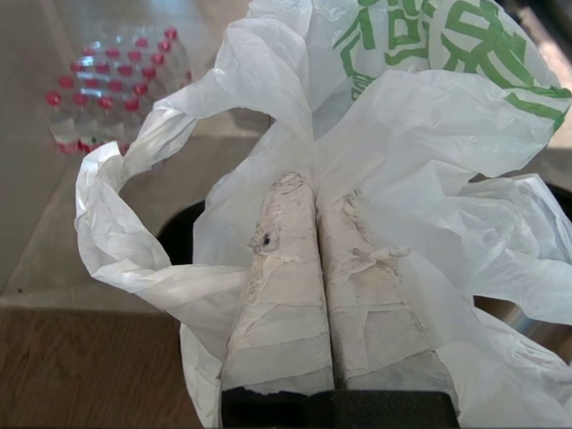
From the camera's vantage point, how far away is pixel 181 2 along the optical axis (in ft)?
5.616

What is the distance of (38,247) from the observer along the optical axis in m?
0.919

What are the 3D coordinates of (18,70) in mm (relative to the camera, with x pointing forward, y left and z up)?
(860, 550, 296)

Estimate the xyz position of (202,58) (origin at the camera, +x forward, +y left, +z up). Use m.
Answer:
(1.419, 0.280, 0.521)

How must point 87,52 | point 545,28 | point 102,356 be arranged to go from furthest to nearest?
point 545,28 → point 87,52 → point 102,356

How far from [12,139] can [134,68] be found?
0.323 metres

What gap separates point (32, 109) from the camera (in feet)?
2.984

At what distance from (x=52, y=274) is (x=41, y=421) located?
1.010ft

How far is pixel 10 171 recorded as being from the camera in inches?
33.53

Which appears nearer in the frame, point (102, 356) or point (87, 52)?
point (102, 356)

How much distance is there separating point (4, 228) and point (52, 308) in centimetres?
19.1

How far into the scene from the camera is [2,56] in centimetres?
81.0

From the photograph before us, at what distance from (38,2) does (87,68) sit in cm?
16.2

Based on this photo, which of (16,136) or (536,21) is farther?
(536,21)

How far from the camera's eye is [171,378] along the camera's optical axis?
29.51 inches

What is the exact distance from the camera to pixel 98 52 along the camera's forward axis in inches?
41.48

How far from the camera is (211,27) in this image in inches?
62.02

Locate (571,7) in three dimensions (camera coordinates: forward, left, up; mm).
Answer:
(1519, -1007, 730)

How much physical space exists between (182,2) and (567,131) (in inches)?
57.10

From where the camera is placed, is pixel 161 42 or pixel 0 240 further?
pixel 161 42

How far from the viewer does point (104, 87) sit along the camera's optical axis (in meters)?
0.964

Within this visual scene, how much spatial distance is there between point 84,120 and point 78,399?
58.6 cm

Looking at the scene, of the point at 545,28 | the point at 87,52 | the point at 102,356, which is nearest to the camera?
the point at 102,356
